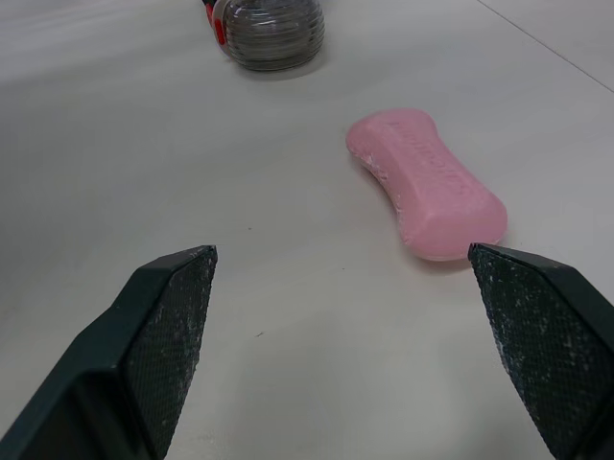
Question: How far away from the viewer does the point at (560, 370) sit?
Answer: 6.7 cm

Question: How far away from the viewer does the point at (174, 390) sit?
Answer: 7.2 cm

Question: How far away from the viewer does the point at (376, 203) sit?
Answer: 20.7 cm

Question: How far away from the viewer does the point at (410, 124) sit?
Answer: 20.3 cm

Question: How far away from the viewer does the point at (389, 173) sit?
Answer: 18.7 cm

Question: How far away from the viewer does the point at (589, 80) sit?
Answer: 27.3 cm

